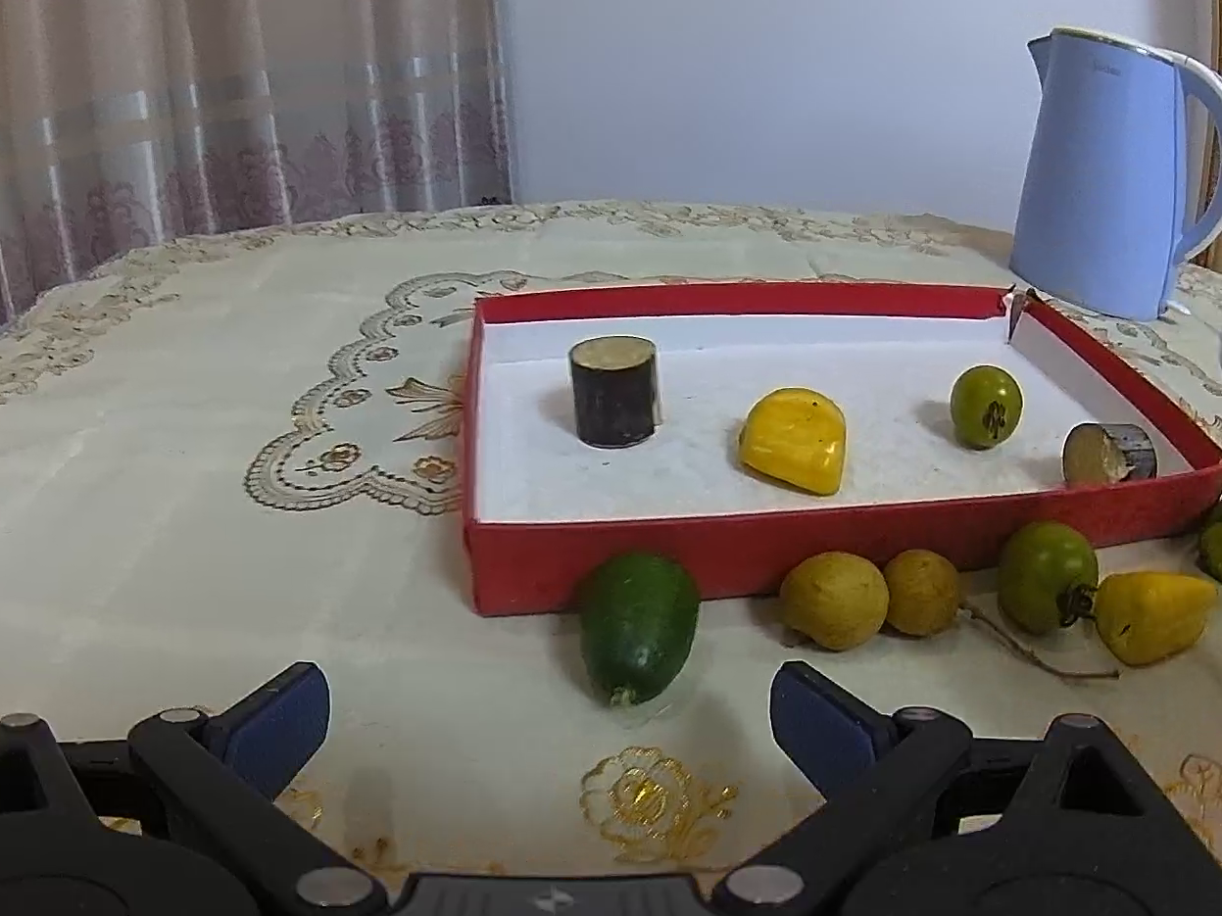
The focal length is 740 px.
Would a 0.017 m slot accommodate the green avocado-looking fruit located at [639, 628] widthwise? no
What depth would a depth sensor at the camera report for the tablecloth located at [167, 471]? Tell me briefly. The camera sees the tablecloth located at [167, 471] at a depth of 0.291 m.
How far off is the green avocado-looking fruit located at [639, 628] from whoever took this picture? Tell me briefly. The z-distance from the camera to the green avocado-looking fruit located at [639, 628] is 0.176 m.
